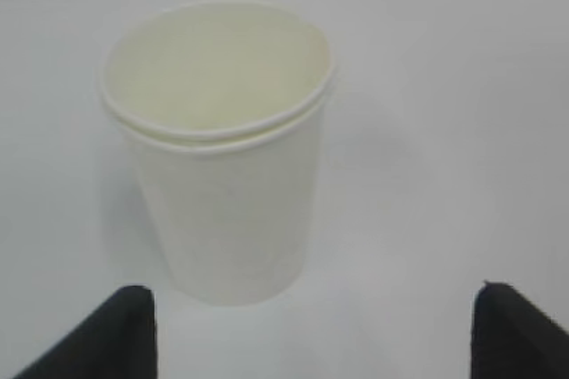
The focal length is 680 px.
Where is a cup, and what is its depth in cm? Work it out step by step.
Pixel: (216, 88)
Endpoints: (189, 6), (296, 277)
Apparent span = sqrt((296 - 189)**2 + (277 - 6)**2) = 291 px
Real span ~ 10.1 cm
Distance from the camera = focal length * real span / apparent span = 680 * 10.1 / 291 = 23.6 cm
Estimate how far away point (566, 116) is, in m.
0.322
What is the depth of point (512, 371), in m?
0.097
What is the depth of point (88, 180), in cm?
29.3
